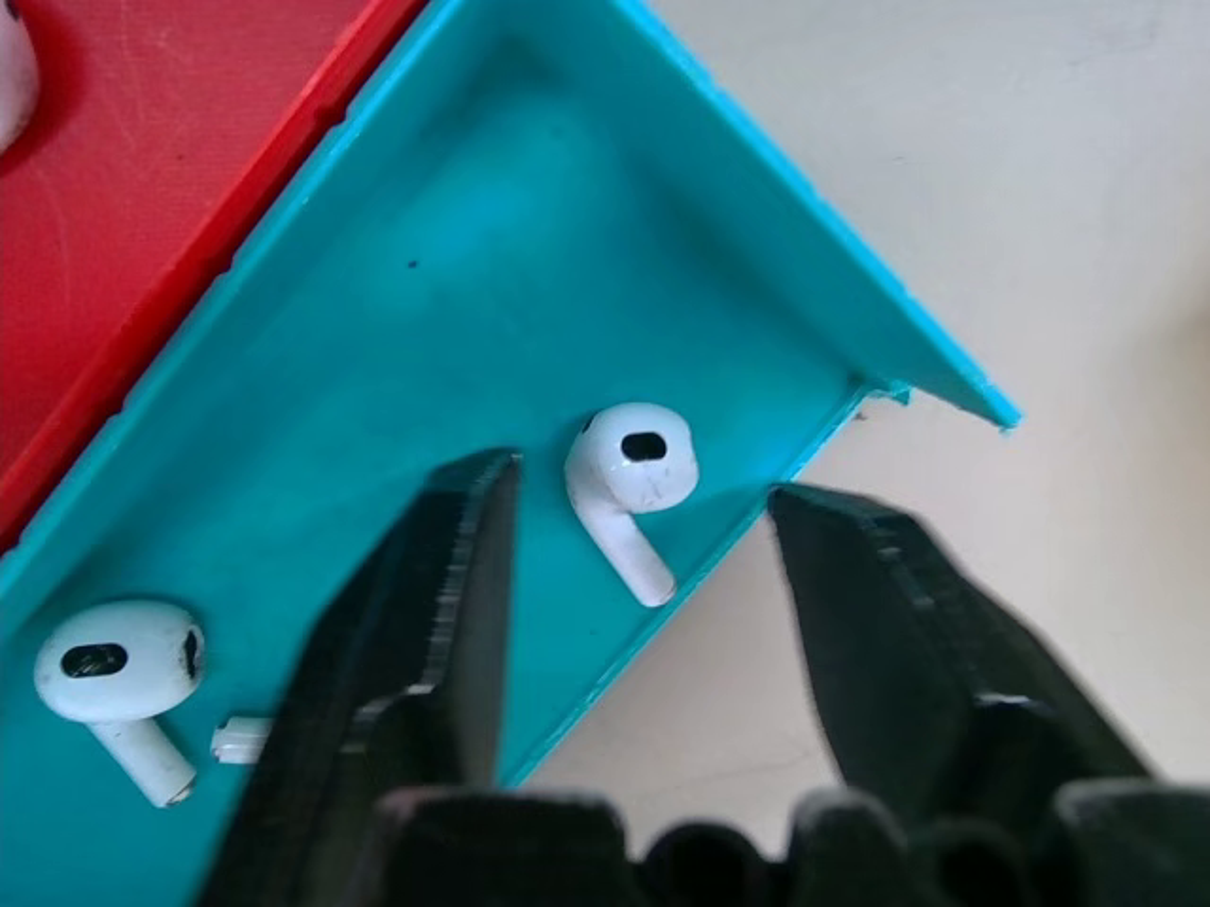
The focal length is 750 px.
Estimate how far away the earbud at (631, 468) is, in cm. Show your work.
Real size ≈ 2.5 cm
Edge pixels: (611, 565), (646, 402)
Size in the image = sqrt((646 - 611)^2 + (565 - 402)^2) = 167 px
Depth = focal length * real size / size in the image = 750 * 2.5 / 167 = 11.2 cm
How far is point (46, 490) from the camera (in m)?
0.080
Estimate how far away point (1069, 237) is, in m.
0.122
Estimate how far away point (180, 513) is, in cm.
11.2
